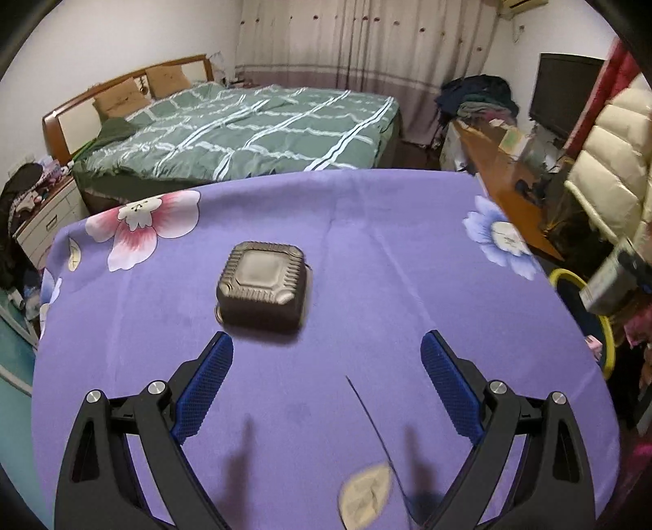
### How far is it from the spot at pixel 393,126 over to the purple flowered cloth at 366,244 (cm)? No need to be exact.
About 141 cm apart.

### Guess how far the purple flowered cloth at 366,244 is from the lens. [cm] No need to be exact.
The camera is 23 cm from the purple flowered cloth at 366,244.

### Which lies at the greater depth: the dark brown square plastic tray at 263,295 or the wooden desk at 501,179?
It's the wooden desk.

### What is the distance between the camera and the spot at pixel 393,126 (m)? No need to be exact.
1.30 m from the camera.

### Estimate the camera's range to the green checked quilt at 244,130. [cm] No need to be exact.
90 cm from the camera.

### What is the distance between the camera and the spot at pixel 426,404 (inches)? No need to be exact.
The camera is 5 in from the spot at pixel 426,404.

